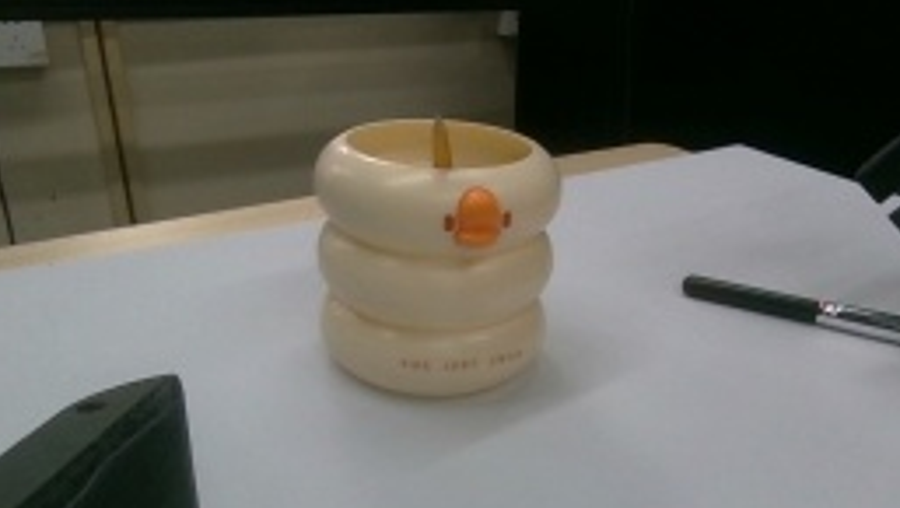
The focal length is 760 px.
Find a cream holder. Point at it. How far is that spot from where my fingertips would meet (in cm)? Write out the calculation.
Where the fingertips would meet: pixel (550, 400), depth: about 11.4 cm
Cream holder: pixel (435, 243), depth: about 28.4 cm
Ahead = object depth - fingertip depth = 28.4 - 11.4 = 17.0 cm
Right of the fingertips: about -2.8 cm
Down from the fingertips: about -4.7 cm
Straight-line distance = sqrt(ahead^2 + right^2 + down^2) = sqrt(17.0^2 + (-2.8)^2 + (-4.7)^2) = 17.9 cm
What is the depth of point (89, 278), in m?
0.407
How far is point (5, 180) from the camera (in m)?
1.303
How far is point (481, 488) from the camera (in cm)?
27.9
